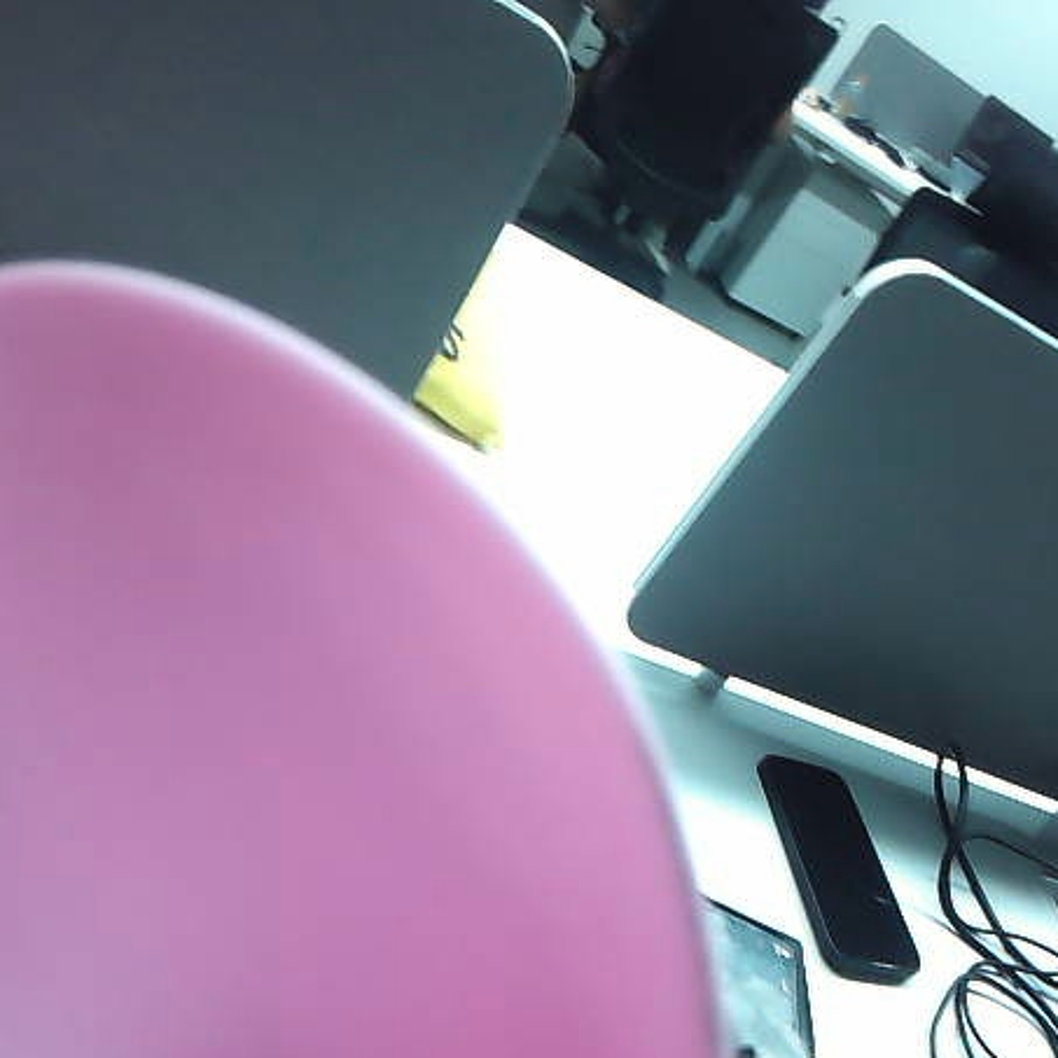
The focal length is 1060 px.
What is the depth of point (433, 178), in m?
0.55
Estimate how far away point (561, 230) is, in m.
3.01
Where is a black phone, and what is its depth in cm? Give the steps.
Position in the image: (832, 869)
Edges: (787, 758), (882, 984)
Size in the image = √((882 − 787)² + (984 − 758)²) = 245 px
Real size ≈ 16.6 cm
Distance = focal length × real size / size in the image = 1060 × 16.6 / 245 = 71.8 cm
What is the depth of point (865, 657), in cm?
78.6
